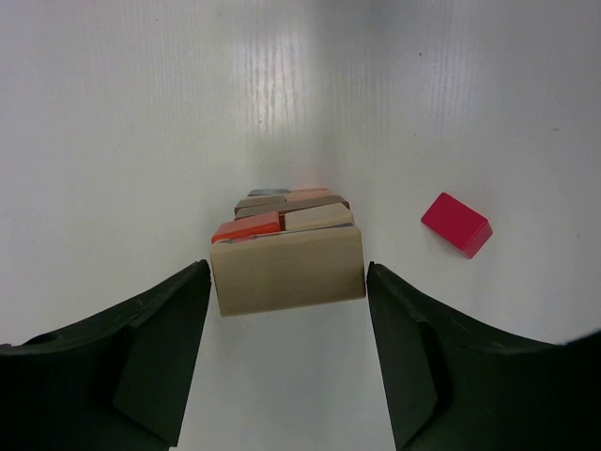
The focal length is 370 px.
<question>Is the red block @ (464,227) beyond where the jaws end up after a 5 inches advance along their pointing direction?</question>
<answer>No</answer>
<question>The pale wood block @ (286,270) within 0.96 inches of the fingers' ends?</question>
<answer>Yes</answer>
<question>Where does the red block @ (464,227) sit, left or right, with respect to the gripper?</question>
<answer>Right</answer>
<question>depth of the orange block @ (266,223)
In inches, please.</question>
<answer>6.4 inches</answer>
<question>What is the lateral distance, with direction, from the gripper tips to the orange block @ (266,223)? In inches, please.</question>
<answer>Left by 0.4 inches</answer>
